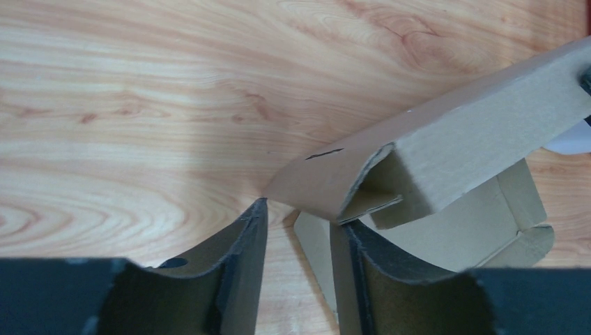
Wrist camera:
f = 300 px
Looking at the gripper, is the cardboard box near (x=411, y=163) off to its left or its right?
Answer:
Pretty sure it's right.
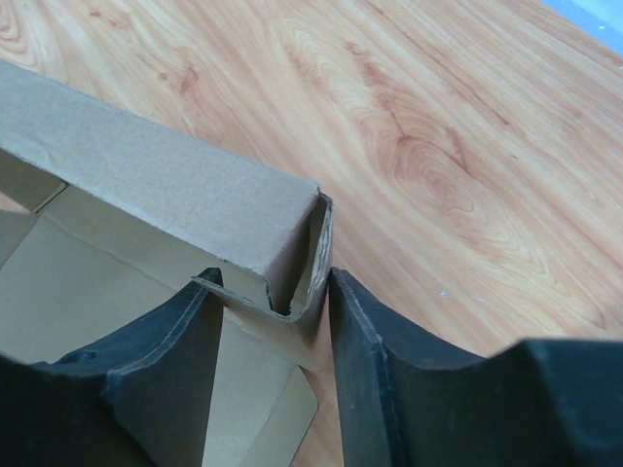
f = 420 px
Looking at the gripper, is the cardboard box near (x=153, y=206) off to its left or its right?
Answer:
Pretty sure it's left.
